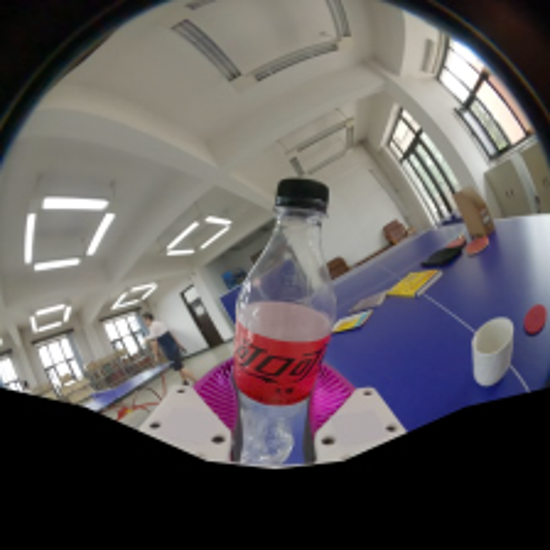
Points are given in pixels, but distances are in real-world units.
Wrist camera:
What is the distance between the spot at column 138, row 138 and the spot at column 101, row 195, measured point to point? Use a full sentence.
Answer:
The straight-line distance between the spot at column 138, row 138 and the spot at column 101, row 195 is 1.66 m.
Say the depth of the spot at column 249, row 197. Use a full sentence.
Answer:
Looking through the camera, the spot at column 249, row 197 is about 4.56 m away.
whether the spot at column 133, row 364 is farther from the viewer than the spot at column 101, row 195
Answer:
yes
What is the depth value of the spot at column 379, row 349? Use a full sentence.
Answer:
The spot at column 379, row 349 sits 0.56 m from the camera.
Estimate the camera's range to the spot at column 227, row 322. Use a full sentence.
Answer:
The distance from the camera to the spot at column 227, row 322 is 7.89 m.
Can you tell how far the spot at column 138, row 138 is from the camera? Use a full sentence.
Answer:
The range from the camera to the spot at column 138, row 138 is 1.53 m.
Less than 8 m from the camera: is that where the spot at column 273, row 170 is?
Answer:
yes
Estimate the real-world distance between the spot at column 227, row 322 and the spot at column 133, row 364. Use a full sentence.
Answer:
As the crow flies, the spot at column 227, row 322 to the spot at column 133, row 364 is 4.25 m.
